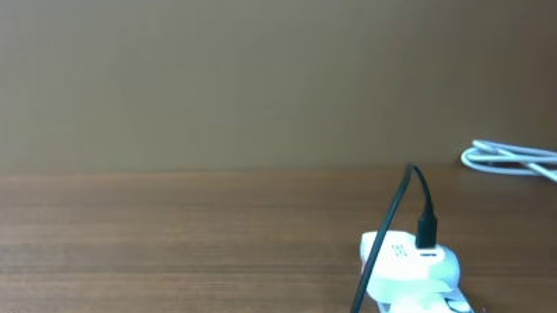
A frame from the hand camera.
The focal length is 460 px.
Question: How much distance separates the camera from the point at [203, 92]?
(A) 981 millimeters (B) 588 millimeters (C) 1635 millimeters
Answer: B

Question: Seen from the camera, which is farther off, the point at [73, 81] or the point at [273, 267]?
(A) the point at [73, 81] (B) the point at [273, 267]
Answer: A

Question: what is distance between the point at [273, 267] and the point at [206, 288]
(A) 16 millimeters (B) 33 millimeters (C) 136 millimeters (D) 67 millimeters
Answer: D

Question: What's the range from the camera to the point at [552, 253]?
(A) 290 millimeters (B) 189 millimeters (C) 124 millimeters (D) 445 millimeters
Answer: D

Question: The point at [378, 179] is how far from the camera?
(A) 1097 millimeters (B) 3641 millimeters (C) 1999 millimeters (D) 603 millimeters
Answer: D

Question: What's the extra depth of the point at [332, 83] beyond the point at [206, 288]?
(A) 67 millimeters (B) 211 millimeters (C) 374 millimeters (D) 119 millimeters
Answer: B

